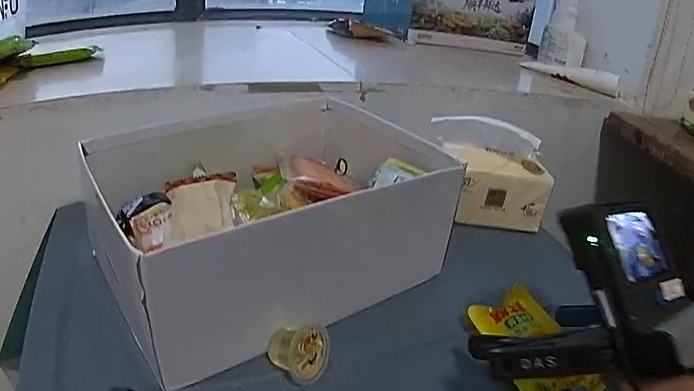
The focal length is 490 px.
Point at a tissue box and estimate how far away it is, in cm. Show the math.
Pixel: (504, 189)
Endpoints: (490, 226), (499, 152)
Size in the image = √((499 − 490)² + (226 − 152)²) = 75 px
Actual size ≈ 8.8 cm
Distance from the camera = focal length × actual size ÷ size in the image = 490 × 8.8 ÷ 75 = 57.5 cm
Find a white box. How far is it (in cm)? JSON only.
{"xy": [204, 303], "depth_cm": 30.1}
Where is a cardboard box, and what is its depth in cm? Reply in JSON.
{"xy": [416, 2], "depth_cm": 83.6}
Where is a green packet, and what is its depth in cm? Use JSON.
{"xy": [33, 59], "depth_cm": 55.0}
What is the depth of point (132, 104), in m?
0.490
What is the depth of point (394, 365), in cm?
37.3
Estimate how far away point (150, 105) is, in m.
0.500
